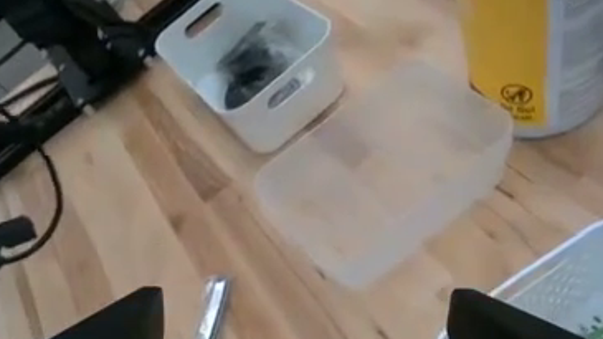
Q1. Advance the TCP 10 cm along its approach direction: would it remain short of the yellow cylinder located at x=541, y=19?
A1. Yes.

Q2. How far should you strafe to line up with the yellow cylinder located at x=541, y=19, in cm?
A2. right 17.9

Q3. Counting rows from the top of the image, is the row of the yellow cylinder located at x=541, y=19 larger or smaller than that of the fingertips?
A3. Smaller.

